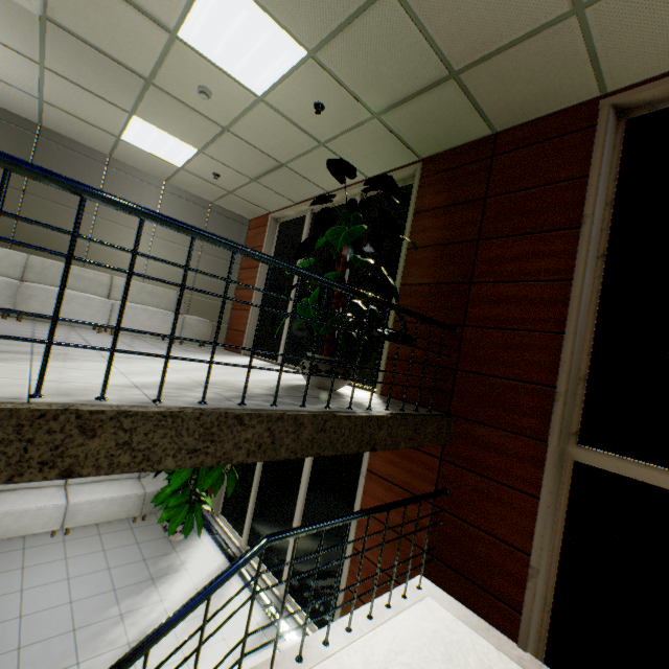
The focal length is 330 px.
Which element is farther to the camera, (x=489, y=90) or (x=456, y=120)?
(x=456, y=120)

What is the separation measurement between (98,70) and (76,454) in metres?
4.93

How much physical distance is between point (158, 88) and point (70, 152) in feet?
10.0

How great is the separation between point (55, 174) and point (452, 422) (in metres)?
3.67

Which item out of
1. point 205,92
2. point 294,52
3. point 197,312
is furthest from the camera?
point 197,312

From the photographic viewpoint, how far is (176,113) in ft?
15.3

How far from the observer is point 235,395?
7.98 feet

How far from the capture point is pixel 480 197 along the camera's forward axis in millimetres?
3904

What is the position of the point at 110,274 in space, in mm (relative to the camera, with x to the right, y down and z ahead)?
(-4381, -1174, 6535)

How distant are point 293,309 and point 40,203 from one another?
20.5 feet

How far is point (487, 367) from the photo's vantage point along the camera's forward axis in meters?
3.50

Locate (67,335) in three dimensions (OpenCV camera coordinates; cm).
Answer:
(-357, 1, 447)

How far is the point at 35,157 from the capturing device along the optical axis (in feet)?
18.7

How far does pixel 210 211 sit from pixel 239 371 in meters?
5.20

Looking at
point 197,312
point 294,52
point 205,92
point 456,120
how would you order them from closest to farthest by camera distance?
point 294,52 < point 456,120 < point 205,92 < point 197,312

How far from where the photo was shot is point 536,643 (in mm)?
2938

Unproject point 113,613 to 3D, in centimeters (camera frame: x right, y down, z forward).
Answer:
(-294, 370, 444)

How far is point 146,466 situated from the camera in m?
1.63

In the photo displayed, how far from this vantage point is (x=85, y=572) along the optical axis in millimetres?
5027

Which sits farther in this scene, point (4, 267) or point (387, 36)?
point (4, 267)

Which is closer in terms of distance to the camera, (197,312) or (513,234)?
(513,234)

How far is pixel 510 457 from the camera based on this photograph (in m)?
3.20

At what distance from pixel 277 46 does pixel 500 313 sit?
137 inches
